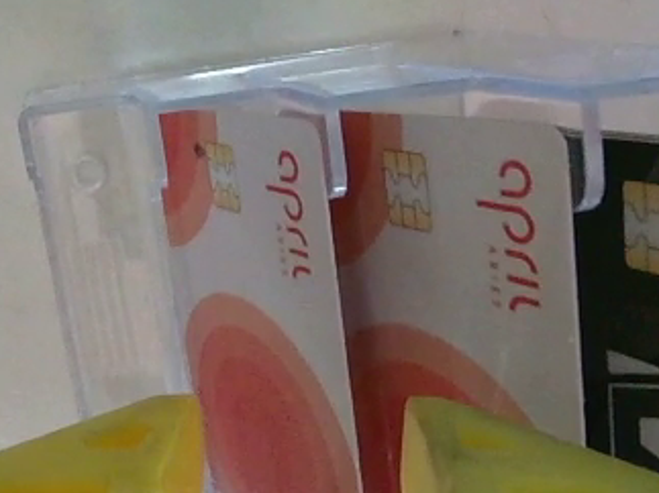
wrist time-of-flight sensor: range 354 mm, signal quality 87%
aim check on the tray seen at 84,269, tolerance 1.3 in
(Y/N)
N

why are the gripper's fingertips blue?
they're actually yellow, not blue.

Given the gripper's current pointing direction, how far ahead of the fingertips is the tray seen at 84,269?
approx. 3.1 in

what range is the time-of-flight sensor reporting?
354 mm

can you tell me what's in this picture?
a yellow gripper is reaching toward a clear plastic holder with two white and red april cards and a black card in it.

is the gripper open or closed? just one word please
open

